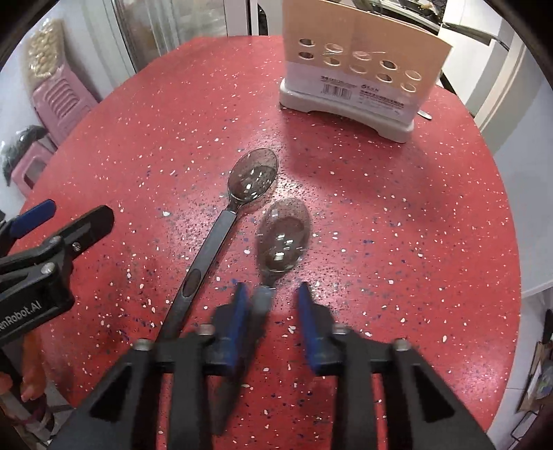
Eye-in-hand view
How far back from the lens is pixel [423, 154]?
17.9 centimeters.

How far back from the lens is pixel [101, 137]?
20.7 centimeters.

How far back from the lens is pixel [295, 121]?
19.1 centimeters.

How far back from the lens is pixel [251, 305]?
12.5 centimeters.

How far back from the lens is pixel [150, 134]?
19.4 centimeters.

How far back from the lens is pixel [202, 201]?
15.5 centimeters.

